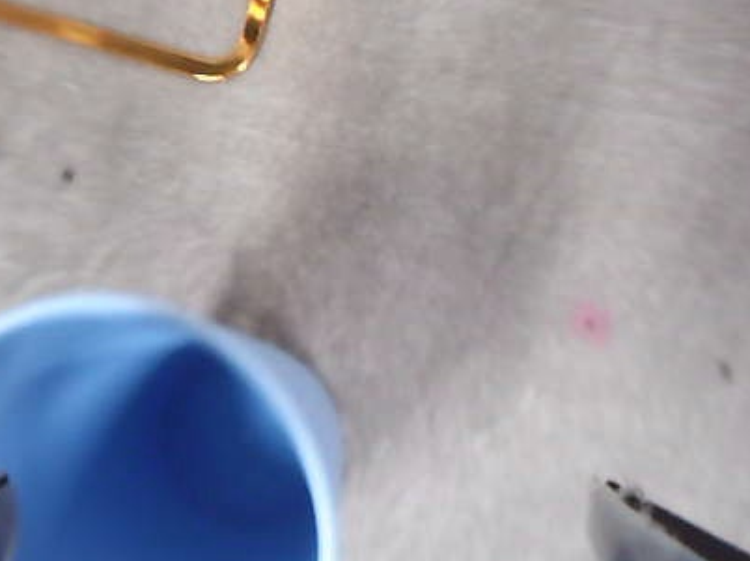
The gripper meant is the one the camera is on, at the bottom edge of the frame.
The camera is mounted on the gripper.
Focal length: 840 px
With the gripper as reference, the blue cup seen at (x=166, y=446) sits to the left.
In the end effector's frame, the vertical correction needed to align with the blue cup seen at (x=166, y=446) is 2.0 in down.
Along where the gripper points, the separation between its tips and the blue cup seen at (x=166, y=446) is 4.7 in.
